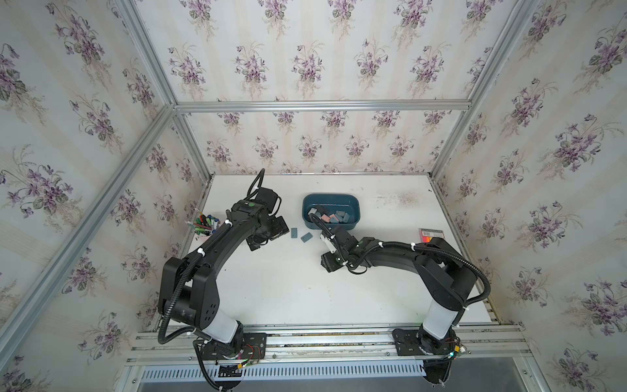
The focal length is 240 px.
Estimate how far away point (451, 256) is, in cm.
45.5
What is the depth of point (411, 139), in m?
1.124
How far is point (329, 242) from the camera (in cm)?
74.6
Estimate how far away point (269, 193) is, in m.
0.696
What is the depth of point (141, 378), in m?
0.690
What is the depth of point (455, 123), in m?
1.044
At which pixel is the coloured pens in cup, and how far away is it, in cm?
(202, 223), 89.8 cm
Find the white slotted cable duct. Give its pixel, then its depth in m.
(154, 374), 0.694 m
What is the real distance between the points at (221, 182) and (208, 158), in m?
0.132
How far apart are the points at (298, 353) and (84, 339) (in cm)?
55.7
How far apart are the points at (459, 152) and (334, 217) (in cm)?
63.5
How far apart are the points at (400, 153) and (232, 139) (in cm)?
80.9
